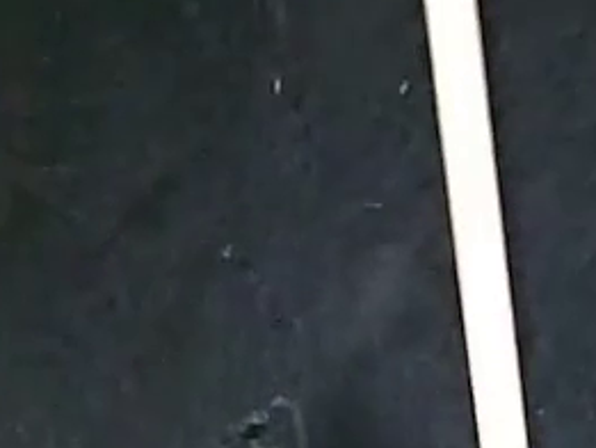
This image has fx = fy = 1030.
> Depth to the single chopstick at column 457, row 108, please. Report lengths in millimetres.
Approx. 132 mm
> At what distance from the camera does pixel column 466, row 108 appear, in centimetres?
Approx. 13.1 cm
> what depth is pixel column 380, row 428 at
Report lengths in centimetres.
Approx. 13.3 cm
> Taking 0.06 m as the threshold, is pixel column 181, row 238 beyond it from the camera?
Yes
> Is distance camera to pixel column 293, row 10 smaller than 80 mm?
No
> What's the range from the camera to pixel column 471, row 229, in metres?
Approx. 0.134 m
